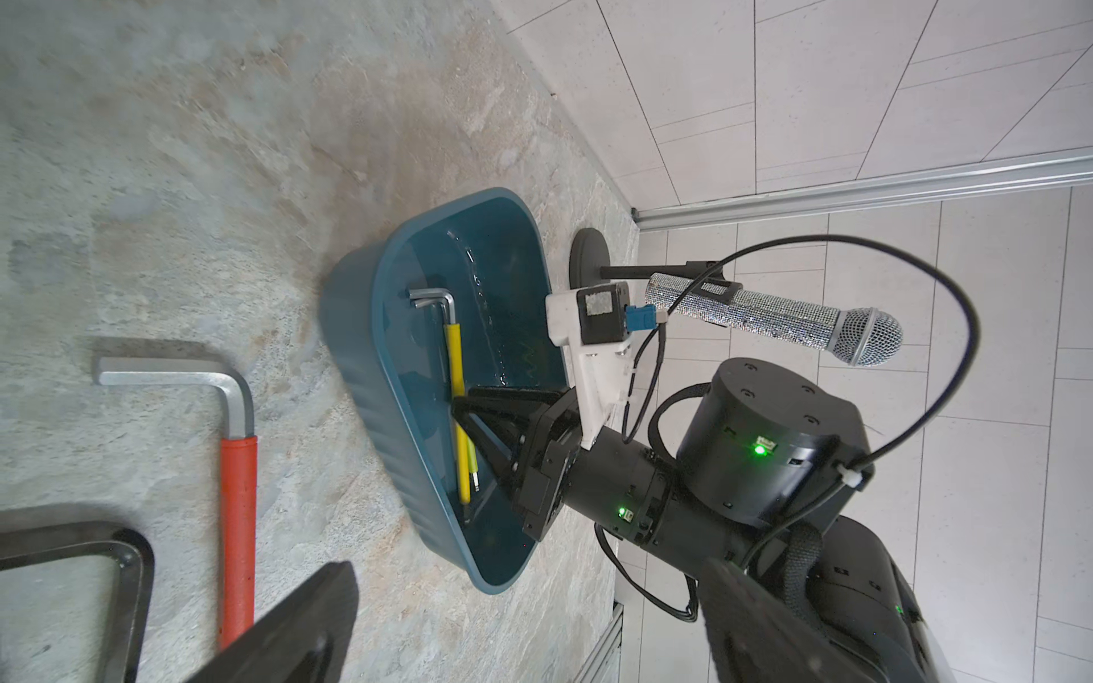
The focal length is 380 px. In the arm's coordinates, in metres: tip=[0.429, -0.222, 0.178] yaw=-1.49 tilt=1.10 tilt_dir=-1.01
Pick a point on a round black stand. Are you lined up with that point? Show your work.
Round black stand: pixel (590, 254)
Spot straight below the gripper: (237, 472)
Error right in the picture ≈ 0.388 m
Error up in the picture ≈ 0.157 m
Picture right, in the arm's axes = (cos(yaw), sin(yaw)) = (cos(-1.49), sin(-1.49)) = (0.081, -0.997)
Picture up, in the arm's axes = (-sin(yaw), cos(yaw)) = (0.997, 0.081)
Move = error right × picture right + error up × picture up = 0.388 × (0.081, -0.997) + 0.157 × (0.997, 0.081) = (0.188, -0.374) m
Goal = tip + move = (0.429, -0.222) + (0.188, -0.374) = (0.617, -0.596) m
Distance to move = √(0.188² + (-0.374)²) = 0.419 m
Lined up (within 0.02 m)? 0.419 ≥ 0.02, so no
